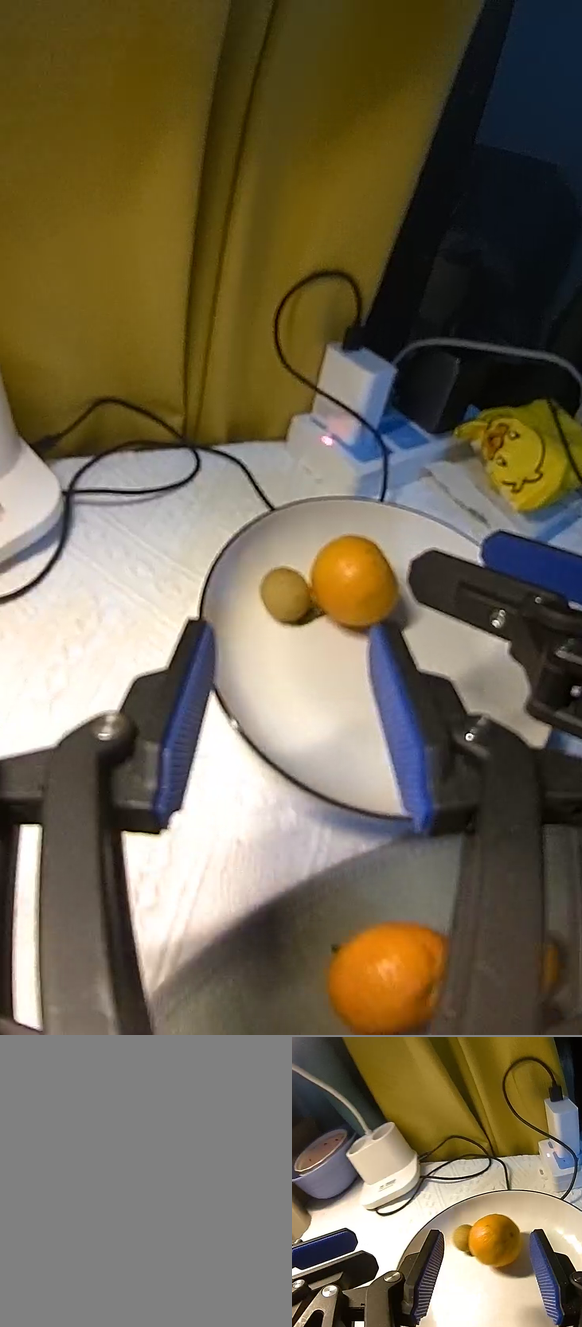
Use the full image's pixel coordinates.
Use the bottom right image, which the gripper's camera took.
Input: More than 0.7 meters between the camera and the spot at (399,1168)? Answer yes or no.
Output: No
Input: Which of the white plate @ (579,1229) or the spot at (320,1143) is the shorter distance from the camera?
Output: The white plate @ (579,1229)
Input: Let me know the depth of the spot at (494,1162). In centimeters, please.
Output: Roughly 29.7 centimeters
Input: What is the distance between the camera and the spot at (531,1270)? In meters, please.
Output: Roughly 0.159 meters
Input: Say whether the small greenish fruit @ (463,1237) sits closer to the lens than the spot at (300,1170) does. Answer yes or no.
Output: Yes
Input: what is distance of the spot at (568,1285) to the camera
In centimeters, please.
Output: Roughly 6.6 centimeters
